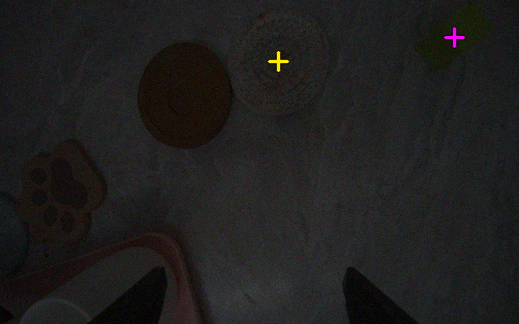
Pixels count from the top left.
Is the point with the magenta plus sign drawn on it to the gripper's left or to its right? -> right
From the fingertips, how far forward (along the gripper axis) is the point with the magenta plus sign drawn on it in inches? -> 5 inches
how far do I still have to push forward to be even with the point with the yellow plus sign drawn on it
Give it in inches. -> 7 inches
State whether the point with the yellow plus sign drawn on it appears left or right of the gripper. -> right
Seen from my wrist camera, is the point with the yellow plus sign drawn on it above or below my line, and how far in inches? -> up 4 inches
